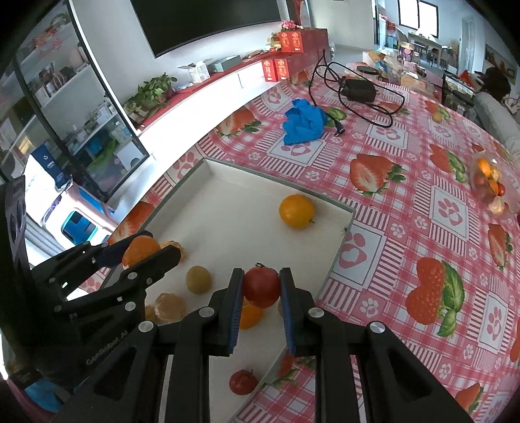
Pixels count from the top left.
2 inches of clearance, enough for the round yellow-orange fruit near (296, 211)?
yes
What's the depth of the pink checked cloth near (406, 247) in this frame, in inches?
7.0
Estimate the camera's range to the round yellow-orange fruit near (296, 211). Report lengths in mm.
195
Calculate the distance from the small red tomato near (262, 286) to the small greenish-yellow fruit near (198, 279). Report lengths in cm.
9.8
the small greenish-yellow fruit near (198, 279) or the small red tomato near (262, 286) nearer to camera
small red tomato
